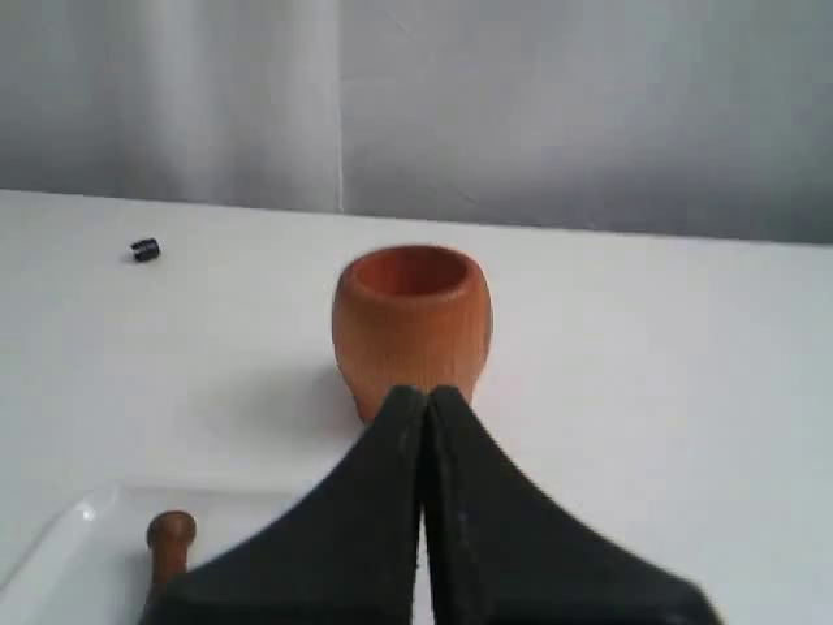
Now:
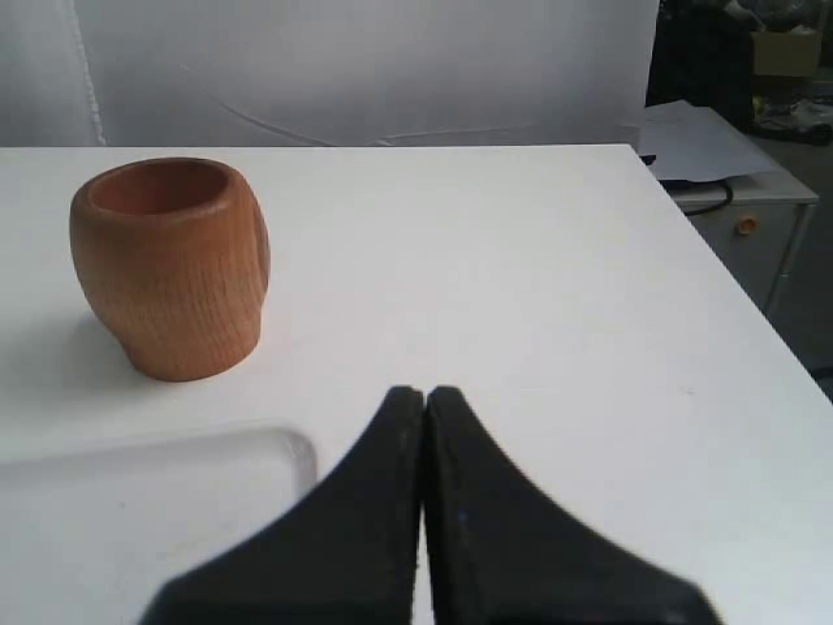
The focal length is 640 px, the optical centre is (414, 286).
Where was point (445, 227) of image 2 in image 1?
[659, 323]
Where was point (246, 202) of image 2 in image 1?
[481, 291]
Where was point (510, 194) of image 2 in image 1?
[733, 296]
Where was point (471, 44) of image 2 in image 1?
[698, 137]
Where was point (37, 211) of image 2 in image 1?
[290, 269]
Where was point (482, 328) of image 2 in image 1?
[696, 438]
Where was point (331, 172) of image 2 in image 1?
[543, 255]
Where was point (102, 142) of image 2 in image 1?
[340, 209]
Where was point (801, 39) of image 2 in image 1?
out of view
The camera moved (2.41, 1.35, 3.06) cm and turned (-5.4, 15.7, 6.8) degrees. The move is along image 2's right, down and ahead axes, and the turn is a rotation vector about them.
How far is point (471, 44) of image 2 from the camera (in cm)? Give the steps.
Match in image 1: (698, 137)
Lens distortion: small
Corrected for the turn = (698, 137) rotated by (5.4, -15.7, -6.8) degrees = (490, 64)
Disparity in y = 64 - 44 = 20 px
Pixels from centre = 64 - 286 = -222 px
Depth = (focal length * move down - pixels from centre * move ahead) / disparity = (640 * 1.35 - (-222) * 3.06) / 20 = (864 - (-679.32)) / 20 = 1543.32 / 20 = 77.2 cm
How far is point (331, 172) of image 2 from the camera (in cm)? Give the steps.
Match in image 1: (543, 255)
Lens distortion: small
Corrected for the turn = (543, 255) rotated by (5.4, -15.7, -6.8) degrees = (358, 190)
Disparity in x = 358 - 331 = 27 px
Pixels from centre = 358 - 414 = -56 px
Depth = (focal length * move right - pixels from centre * move ahead) / disparity = (640 * 2.41 - (-56) * 3.06) / 27 = (1542.4 - (-171.36)) / 27 = 1713.76 / 27 = 63.5 cm
